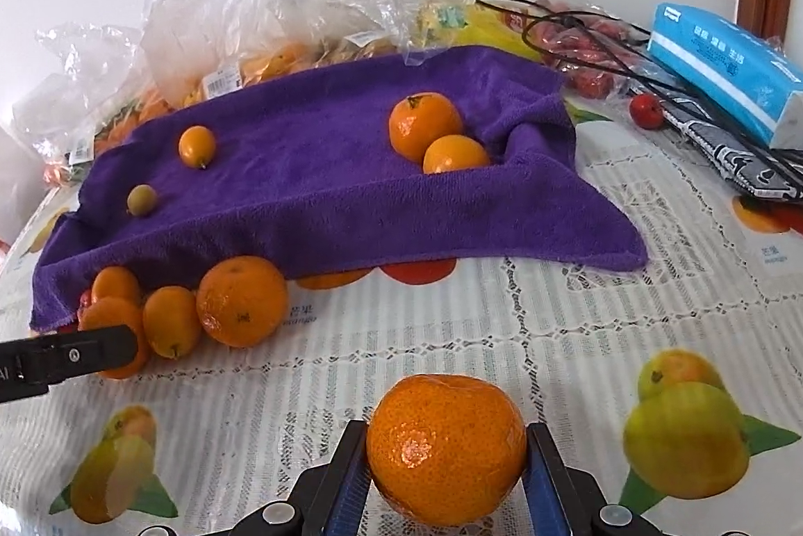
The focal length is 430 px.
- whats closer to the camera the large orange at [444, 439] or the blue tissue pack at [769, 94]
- The large orange sits closer.
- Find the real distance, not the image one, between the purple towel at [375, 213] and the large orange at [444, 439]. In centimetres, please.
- That's roughly 12.1 cm.
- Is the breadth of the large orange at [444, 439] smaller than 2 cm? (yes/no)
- no
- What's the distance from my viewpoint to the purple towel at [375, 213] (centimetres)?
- Maybe 18.6 cm.
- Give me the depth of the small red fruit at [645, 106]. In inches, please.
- The camera is 10.3 in from the small red fruit at [645, 106].
